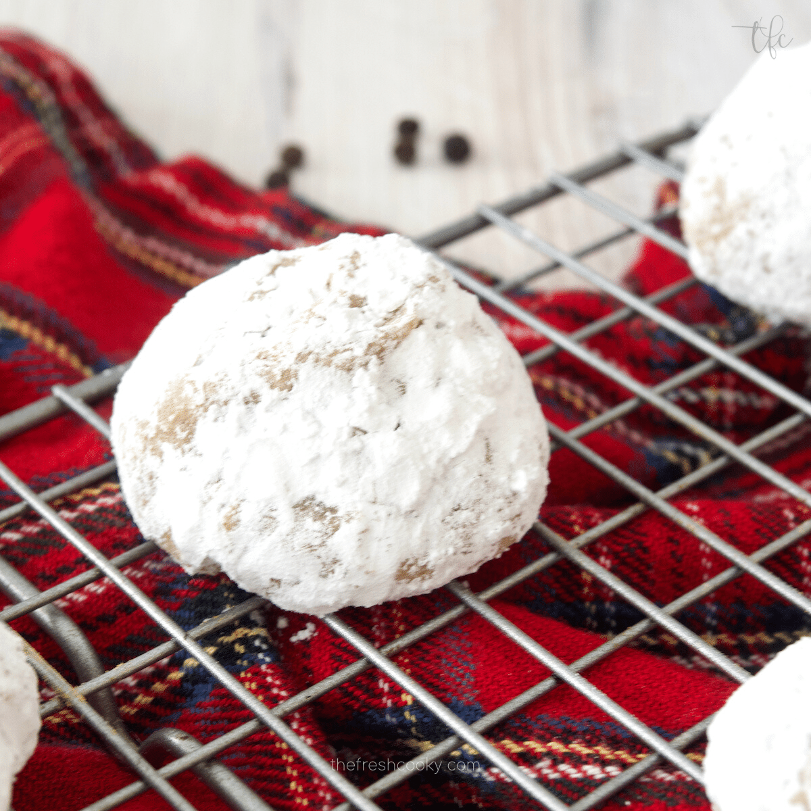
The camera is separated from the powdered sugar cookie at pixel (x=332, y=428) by five inches.
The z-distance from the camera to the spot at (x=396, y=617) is six inches.
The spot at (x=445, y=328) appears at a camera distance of six inches.
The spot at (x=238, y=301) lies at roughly six inches from the camera.
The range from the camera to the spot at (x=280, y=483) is five inches.
